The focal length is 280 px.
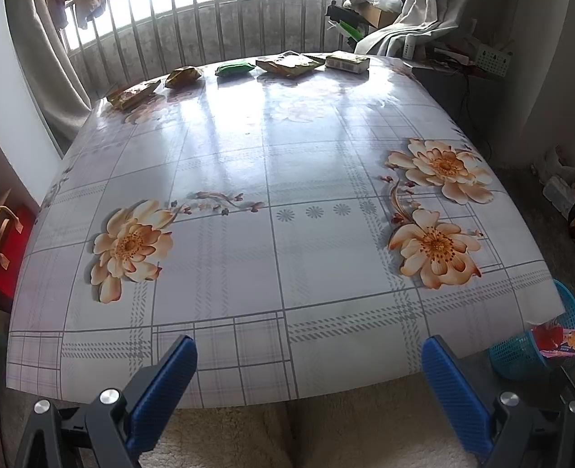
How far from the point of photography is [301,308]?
18.9 centimetres

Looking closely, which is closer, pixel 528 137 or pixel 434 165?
pixel 434 165

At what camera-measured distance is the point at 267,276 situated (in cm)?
20.6

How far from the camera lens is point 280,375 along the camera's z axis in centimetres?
16.1

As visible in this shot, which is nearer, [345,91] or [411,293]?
[411,293]

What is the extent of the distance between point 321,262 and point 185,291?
10.8 centimetres

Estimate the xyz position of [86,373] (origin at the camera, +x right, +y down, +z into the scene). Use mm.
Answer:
(-164, 103, 158)

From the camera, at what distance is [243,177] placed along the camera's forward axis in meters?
0.278

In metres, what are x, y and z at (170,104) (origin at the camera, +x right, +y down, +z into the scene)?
(-0.205, -0.230, 0.421)

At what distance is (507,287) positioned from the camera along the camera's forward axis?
186mm

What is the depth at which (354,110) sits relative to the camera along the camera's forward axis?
362 mm

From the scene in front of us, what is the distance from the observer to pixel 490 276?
0.195m

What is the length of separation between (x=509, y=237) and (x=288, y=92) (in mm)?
371

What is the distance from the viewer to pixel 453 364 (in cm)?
7.6

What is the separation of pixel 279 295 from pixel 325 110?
0.914ft

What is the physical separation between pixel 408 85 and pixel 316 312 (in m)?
0.466

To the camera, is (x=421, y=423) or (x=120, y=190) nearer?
(x=421, y=423)

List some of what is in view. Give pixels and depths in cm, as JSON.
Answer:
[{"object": "desk", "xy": [287, 176], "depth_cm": 27.5}]
